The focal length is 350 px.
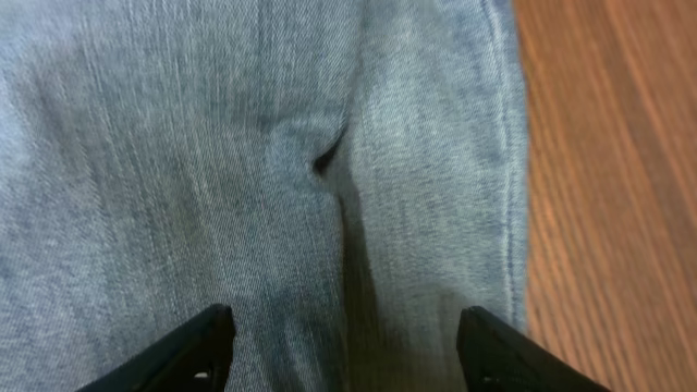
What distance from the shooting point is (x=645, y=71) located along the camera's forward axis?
137 mm

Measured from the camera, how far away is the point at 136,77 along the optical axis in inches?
4.50

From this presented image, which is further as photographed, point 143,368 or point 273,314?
point 273,314

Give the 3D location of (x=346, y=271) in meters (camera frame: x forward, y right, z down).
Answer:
(0.117, 0.001, 0.026)

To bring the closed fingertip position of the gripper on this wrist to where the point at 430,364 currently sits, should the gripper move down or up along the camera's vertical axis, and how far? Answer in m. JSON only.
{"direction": "down", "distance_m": 0.021}

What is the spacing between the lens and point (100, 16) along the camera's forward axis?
0.113 metres

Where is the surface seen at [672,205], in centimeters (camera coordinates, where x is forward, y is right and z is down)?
(13.0, 12.2, 0.4)

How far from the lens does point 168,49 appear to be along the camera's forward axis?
4.50 inches

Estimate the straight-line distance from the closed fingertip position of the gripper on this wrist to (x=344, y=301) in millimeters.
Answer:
21

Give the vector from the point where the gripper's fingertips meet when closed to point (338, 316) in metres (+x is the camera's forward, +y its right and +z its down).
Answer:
(0.018, -0.002, 0.004)

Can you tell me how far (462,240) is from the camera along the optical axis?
11.9 cm

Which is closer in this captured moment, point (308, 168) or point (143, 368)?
point (143, 368)

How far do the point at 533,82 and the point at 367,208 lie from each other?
0.271 feet

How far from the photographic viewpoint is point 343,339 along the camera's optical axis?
0.113 m

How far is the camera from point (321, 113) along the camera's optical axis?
0.394 ft

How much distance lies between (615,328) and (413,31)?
5.04 inches

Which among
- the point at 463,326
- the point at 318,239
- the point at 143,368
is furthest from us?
the point at 318,239

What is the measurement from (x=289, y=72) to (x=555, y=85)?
0.333ft

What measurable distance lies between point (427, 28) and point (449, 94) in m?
0.026

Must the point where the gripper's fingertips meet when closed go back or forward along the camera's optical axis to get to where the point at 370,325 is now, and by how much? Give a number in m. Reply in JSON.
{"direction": "forward", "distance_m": 0.021}

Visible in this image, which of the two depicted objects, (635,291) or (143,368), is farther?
(635,291)

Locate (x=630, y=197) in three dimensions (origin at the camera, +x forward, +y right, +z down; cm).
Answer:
(13.0, 10.6, 0.1)

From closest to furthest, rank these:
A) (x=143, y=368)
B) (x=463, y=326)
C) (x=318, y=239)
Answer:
1. (x=143, y=368)
2. (x=463, y=326)
3. (x=318, y=239)

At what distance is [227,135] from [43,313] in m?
0.080

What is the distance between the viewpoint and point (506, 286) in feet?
0.391

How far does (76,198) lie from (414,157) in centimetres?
11.2

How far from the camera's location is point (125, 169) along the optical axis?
11.5 centimetres
